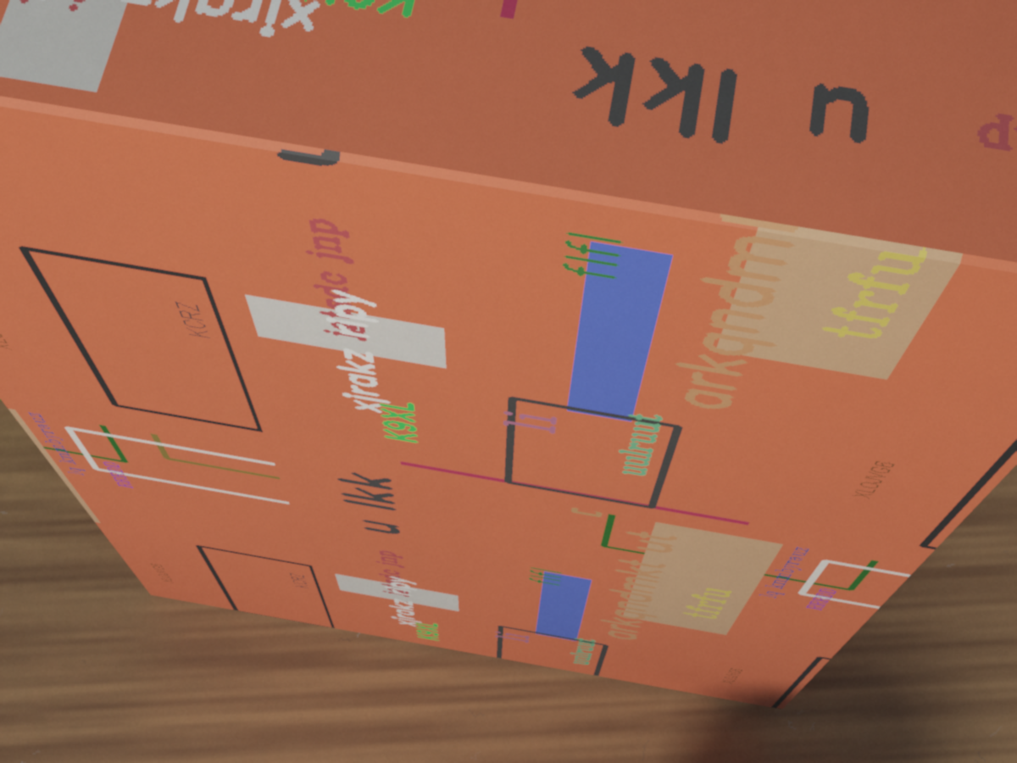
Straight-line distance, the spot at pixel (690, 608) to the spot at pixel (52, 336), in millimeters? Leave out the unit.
136
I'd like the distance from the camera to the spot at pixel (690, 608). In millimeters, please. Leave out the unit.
293
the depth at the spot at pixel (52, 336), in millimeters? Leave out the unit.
222
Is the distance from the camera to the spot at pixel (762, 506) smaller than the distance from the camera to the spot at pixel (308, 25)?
No.
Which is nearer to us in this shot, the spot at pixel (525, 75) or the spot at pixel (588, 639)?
spot at pixel (525, 75)
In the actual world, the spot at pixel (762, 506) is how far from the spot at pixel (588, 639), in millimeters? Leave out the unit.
106
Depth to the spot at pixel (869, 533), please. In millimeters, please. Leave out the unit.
237
